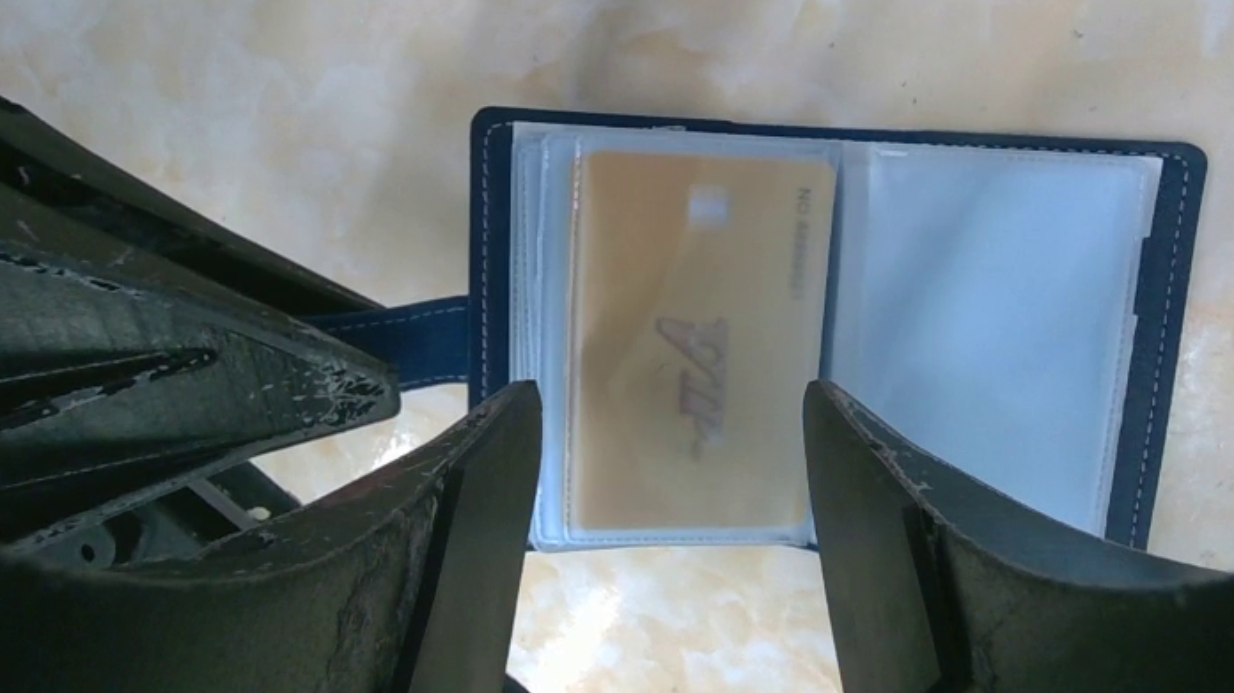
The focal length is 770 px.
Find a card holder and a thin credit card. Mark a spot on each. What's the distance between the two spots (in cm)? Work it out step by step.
Card holder: pixel (986, 250), depth ≈ 17.0 cm
Thin credit card: pixel (704, 227), depth ≈ 16.5 cm
Difference in the image plane ≈ 6.3 cm
Depth difference = 17.0 - 16.5 = 0.5 cm
Total distance = √(difference in the image plane² + depth difference²) = √(6.3² + 0.5²) = 6.3 cm
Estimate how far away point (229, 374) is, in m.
0.135
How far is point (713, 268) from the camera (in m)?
0.167
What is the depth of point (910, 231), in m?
0.173
